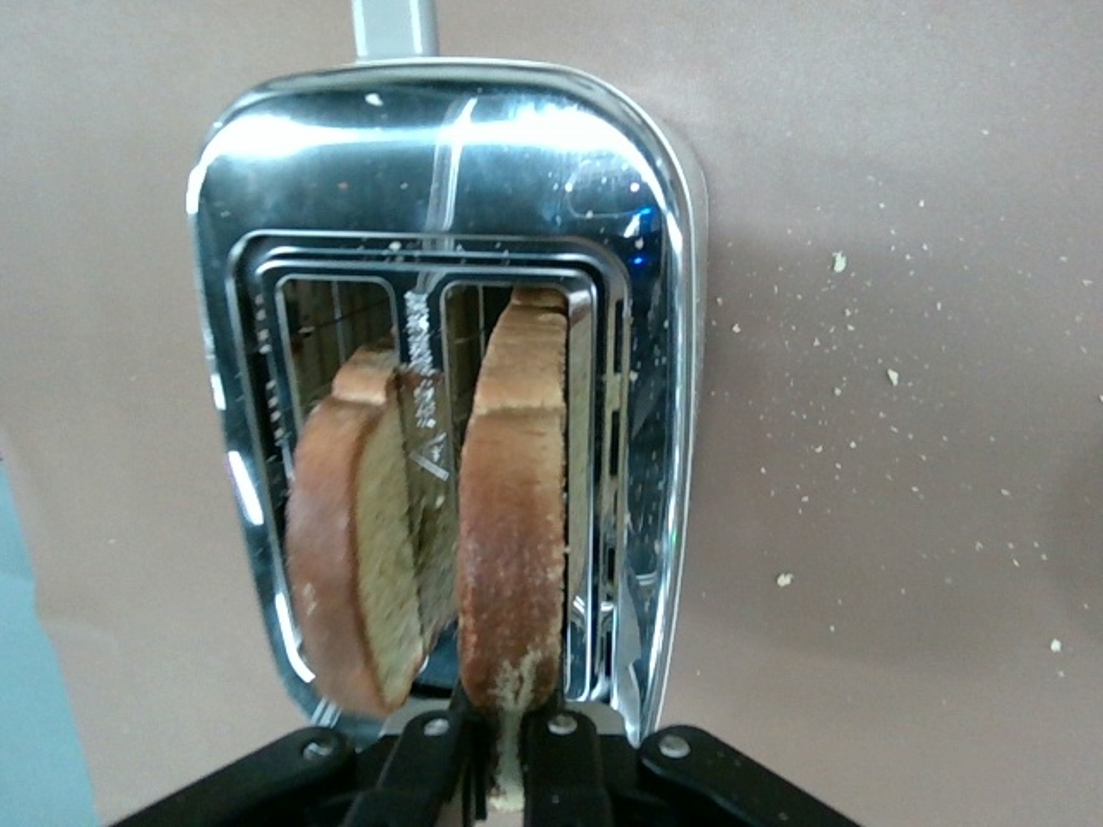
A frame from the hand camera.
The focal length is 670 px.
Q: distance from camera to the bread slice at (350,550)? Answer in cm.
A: 16.8
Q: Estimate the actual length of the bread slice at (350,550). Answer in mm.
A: 94
